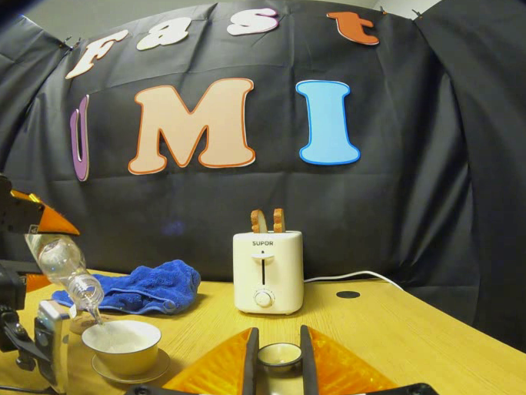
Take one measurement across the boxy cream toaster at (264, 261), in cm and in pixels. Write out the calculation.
Physical span ≈ 13.0 cm
Opposite edges: (233, 261), (302, 261)
Apparent span = 302 − 233 = 69 px
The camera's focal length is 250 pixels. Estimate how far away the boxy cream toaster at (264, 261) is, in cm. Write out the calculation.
Depth = focal length × physical span / apparent span = 250 × 13.0 / 69 = 47.1 cm
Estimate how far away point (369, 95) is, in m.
0.67
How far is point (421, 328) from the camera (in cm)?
31.6
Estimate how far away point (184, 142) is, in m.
0.66
